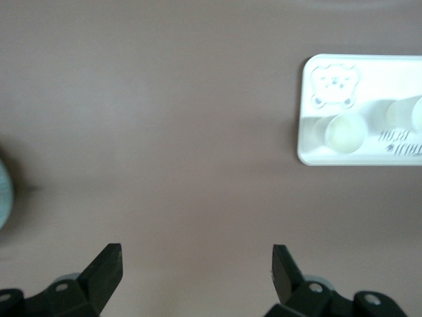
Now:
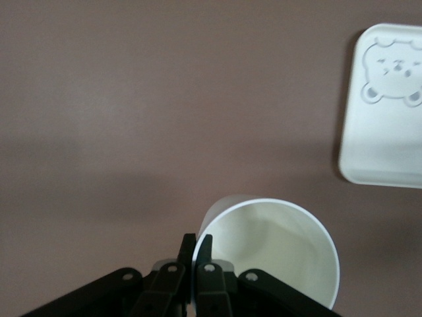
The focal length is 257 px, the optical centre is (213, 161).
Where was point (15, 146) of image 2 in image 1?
[68, 155]
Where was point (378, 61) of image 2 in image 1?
[321, 78]
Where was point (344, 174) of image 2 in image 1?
[301, 159]
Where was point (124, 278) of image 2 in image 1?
on the gripper
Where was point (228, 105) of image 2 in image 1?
[218, 116]
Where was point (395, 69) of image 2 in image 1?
[333, 83]
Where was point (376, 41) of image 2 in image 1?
[318, 65]
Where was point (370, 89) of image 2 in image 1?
[316, 98]
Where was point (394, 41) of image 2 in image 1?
[330, 64]
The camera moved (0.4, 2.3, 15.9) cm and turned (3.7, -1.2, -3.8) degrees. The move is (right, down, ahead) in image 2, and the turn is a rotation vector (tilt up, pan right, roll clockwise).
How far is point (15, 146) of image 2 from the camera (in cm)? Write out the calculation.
Match in image 1: (68, 155)
Lens distortion: small
Corrected for the turn = (68, 155) rotated by (-3.7, 1.2, 3.8) degrees = (75, 162)
Parallax in x = 75 - 15 = 60 px
Pixels from centre = 75 - 213 = -138 px
Depth = (focal length * move right - pixels from centre * move ahead) / parallax = (257 * 0.4 - (-138) * 15.9) / 60 = (102.8 - (-2194.2)) / 60 = 2297 / 60 = 38.3 cm
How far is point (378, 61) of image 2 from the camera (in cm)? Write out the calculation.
Match in image 1: (321, 78)
Lens distortion: small
Corrected for the turn = (321, 78) rotated by (-3.7, 1.2, 3.8) degrees = (330, 103)
Parallax in x = 330 - 378 = -48 px
Pixels from centre = 330 - 213 = 117 px
Depth = (focal length * move right - pixels from centre * move ahead) / parallax = (257 * 0.4 - 117 * 15.9) / (-48) = (102.8 - 1860.3) / (-48) = -1757.5 / (-48) = 36.6 cm
